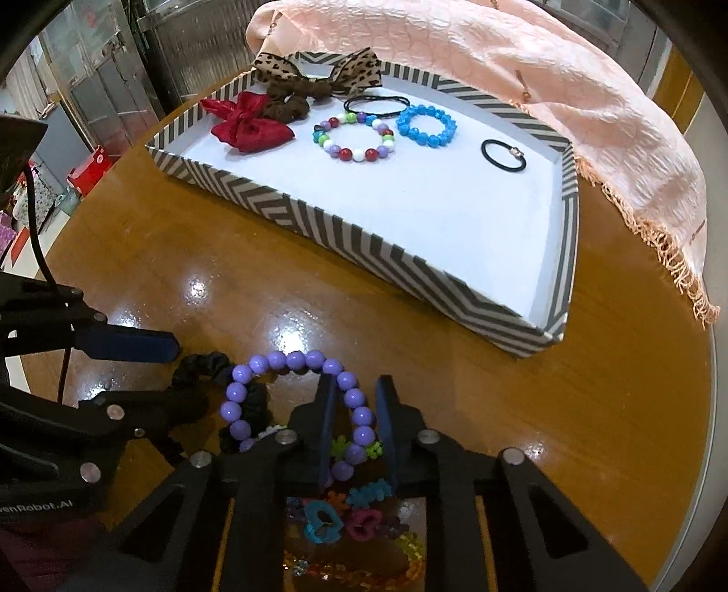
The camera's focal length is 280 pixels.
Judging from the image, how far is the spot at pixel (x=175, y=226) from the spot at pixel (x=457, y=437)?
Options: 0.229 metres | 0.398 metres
0.229 metres
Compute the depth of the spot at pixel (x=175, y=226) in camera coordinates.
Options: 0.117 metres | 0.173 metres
0.173 metres
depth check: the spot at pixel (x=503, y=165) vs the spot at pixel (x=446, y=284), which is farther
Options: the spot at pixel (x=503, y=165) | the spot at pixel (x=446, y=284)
the spot at pixel (x=503, y=165)
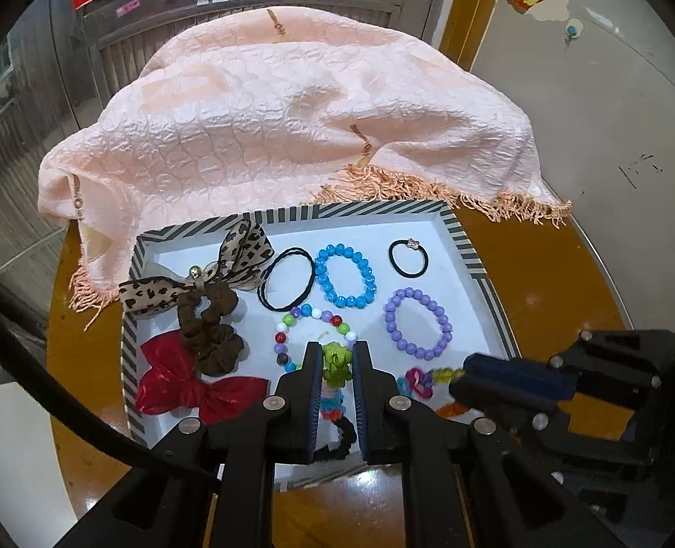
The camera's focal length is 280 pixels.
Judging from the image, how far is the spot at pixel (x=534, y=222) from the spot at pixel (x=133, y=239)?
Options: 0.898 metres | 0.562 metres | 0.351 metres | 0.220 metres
0.562 metres
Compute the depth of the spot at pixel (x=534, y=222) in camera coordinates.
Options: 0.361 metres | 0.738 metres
0.361 metres
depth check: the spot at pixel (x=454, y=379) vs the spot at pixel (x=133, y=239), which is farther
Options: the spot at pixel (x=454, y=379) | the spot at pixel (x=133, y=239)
the spot at pixel (x=133, y=239)
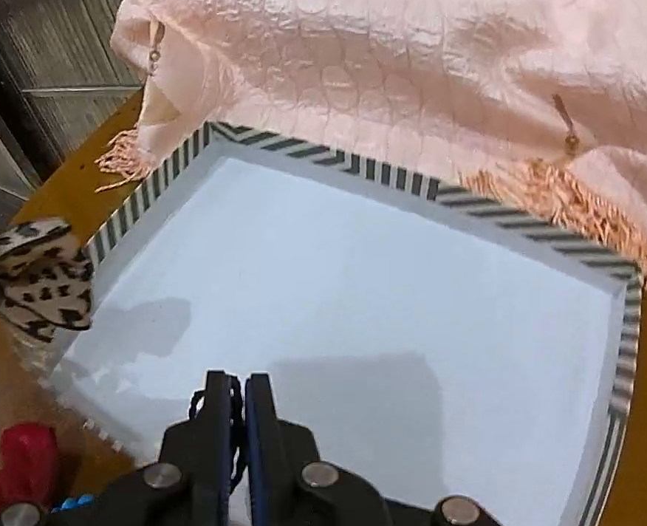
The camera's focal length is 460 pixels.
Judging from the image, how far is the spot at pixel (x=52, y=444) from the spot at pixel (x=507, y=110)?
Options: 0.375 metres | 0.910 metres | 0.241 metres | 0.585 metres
0.375 metres
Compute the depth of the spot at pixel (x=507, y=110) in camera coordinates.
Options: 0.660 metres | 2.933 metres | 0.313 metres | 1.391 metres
0.313 metres
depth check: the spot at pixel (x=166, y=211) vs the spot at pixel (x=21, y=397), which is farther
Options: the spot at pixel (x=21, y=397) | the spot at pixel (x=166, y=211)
the spot at pixel (x=166, y=211)
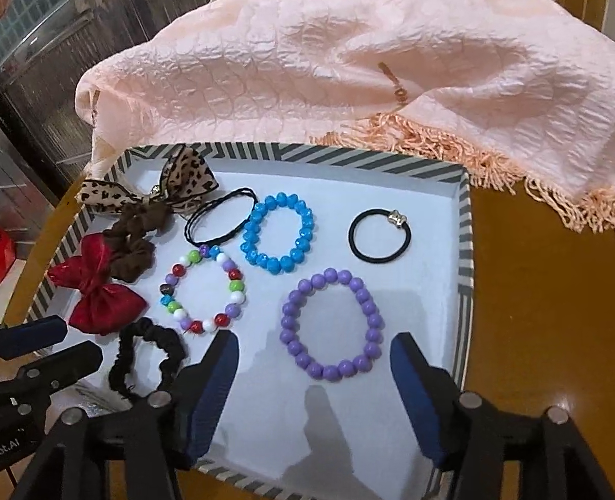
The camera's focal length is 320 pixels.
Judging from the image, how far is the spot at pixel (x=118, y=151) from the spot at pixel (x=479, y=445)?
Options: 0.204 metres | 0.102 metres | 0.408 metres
0.408 metres
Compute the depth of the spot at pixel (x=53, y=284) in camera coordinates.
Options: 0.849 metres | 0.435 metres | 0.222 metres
0.222 metres
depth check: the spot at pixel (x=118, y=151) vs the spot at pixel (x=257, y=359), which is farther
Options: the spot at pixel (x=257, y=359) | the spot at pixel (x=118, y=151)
the spot at pixel (x=118, y=151)
